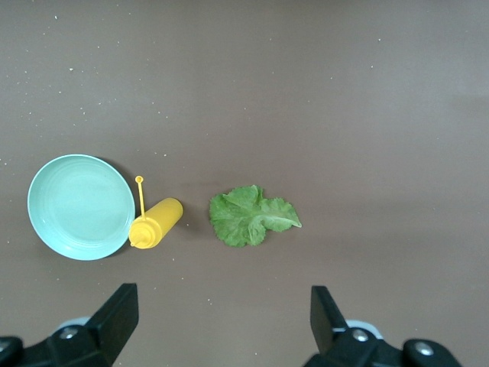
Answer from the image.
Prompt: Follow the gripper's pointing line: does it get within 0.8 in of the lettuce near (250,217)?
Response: No

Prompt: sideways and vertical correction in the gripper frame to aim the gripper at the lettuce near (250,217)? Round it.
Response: 1 in right and 2 in down.

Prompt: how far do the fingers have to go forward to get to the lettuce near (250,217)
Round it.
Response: Approximately 15 in.

